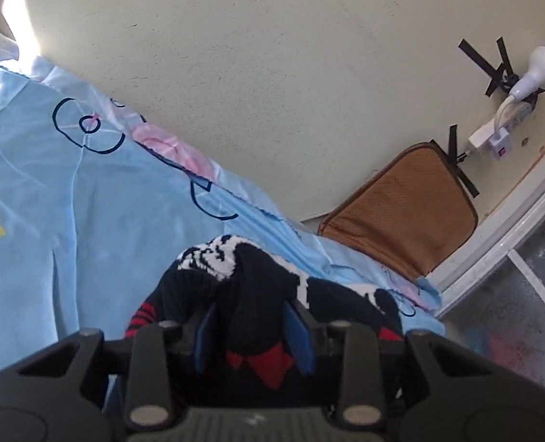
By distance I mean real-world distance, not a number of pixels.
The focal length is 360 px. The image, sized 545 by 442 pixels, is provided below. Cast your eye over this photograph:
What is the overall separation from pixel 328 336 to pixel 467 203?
0.69 meters

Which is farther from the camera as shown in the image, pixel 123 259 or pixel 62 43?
pixel 62 43

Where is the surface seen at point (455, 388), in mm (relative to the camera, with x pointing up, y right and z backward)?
(-35, 39, -63)

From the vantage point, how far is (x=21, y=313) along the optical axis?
0.449 feet

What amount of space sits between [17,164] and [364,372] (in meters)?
0.24

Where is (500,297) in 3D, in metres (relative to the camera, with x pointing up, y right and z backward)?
(-0.176, 0.530, -0.702)

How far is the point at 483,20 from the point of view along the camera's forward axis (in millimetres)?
435

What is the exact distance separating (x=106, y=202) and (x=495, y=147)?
1.930ft

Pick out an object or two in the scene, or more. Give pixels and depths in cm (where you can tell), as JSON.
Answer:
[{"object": "brown pouch", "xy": [401, 212], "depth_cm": 61.2}, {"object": "small dark knit garment", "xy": [247, 279]}]

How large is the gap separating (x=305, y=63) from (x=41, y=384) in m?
0.45

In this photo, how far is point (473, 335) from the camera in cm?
72.1

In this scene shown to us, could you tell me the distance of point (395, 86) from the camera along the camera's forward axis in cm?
47.9

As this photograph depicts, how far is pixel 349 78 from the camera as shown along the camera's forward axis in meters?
0.45

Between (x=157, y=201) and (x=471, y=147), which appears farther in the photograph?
(x=471, y=147)

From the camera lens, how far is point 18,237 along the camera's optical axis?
0.543ft

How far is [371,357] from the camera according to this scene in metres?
0.08

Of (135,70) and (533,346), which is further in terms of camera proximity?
(533,346)

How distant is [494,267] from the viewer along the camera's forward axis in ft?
2.41
